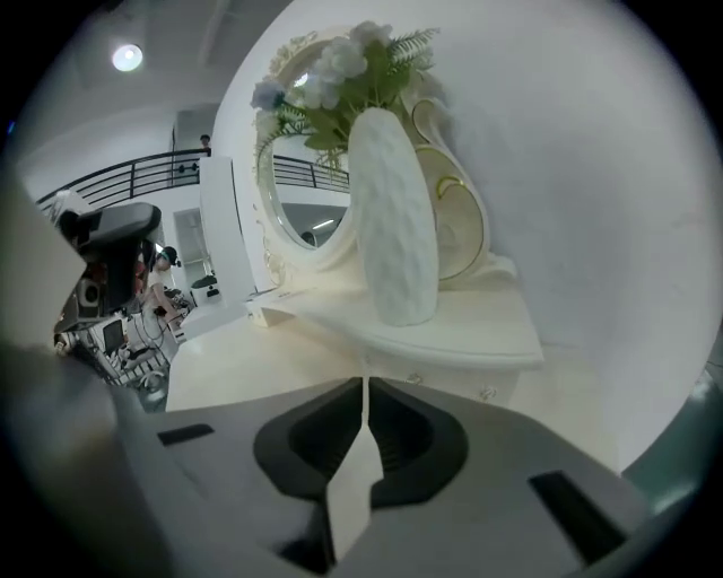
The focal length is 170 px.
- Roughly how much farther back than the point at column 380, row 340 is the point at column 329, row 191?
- The gap is 187 millimeters.
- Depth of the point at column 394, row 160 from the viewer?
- The camera is 116 millimeters from the point at column 394, row 160.
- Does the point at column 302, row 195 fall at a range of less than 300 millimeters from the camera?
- No
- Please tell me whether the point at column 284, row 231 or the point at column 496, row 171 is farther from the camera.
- The point at column 284, row 231 sits farther back.
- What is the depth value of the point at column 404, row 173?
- Depth: 118 millimeters.
